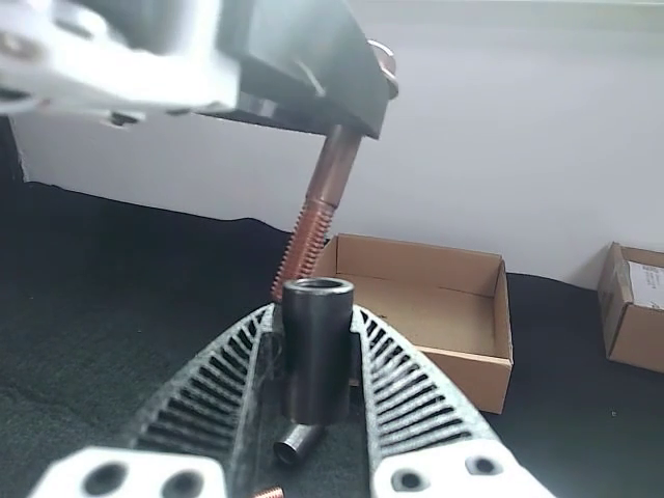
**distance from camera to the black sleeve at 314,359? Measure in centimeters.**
11.9

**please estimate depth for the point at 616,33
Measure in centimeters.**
36.5

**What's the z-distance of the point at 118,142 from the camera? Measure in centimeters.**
57.6

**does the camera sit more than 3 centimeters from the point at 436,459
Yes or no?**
Yes

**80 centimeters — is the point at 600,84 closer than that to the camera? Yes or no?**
Yes

